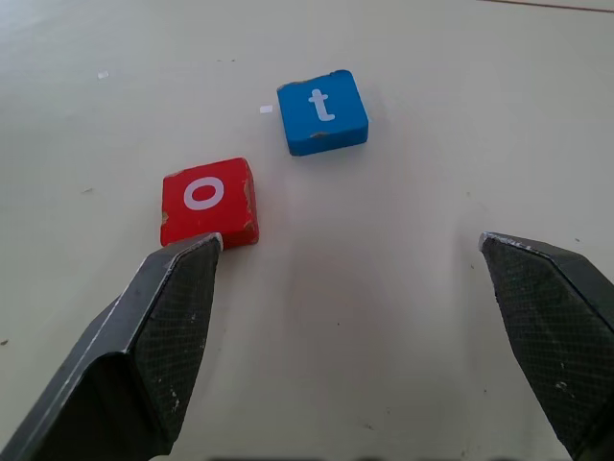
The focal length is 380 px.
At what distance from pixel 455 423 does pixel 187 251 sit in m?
0.075

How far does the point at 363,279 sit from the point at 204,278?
0.165ft

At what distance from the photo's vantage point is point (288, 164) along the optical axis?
0.474 feet

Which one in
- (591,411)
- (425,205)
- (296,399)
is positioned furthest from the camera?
(425,205)

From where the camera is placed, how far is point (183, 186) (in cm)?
13.0

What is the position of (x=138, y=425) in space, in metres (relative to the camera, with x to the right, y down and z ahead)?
(-0.027, 0.032, 0.062)

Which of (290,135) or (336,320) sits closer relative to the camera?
(336,320)

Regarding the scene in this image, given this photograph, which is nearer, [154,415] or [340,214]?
[154,415]

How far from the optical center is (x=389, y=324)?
4.28 inches

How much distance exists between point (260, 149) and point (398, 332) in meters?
0.087

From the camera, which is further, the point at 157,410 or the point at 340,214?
the point at 340,214

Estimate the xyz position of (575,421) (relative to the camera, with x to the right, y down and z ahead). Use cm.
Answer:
(4.8, 3.4, 6.6)

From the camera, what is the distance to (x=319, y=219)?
0.427ft

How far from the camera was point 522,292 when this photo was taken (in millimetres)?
83

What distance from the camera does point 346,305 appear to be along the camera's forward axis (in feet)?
0.370

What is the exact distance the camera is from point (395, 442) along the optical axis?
9.1 cm

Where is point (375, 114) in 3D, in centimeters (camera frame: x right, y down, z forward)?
(3.0, -4.7, 15.3)

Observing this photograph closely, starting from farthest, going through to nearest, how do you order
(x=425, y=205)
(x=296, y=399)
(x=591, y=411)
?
1. (x=425, y=205)
2. (x=296, y=399)
3. (x=591, y=411)

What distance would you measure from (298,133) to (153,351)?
3.91 inches

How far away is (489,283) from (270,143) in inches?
3.70

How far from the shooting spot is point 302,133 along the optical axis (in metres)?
0.141

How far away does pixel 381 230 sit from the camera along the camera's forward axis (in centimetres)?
12.5

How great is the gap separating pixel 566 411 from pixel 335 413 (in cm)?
5.1
